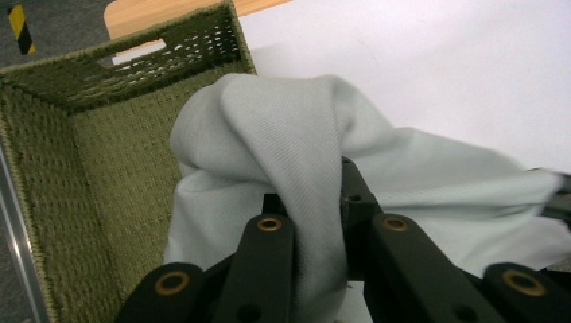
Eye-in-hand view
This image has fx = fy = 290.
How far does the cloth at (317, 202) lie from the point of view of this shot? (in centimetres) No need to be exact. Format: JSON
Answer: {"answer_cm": 8}
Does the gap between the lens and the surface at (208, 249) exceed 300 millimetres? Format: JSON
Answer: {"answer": false}
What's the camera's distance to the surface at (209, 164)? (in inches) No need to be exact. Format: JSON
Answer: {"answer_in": 4}
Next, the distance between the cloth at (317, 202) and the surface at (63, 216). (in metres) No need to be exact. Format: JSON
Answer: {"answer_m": 0.35}
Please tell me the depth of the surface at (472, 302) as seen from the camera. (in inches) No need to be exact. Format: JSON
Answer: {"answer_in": 2}
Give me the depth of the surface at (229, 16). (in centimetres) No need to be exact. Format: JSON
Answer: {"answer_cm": 32}
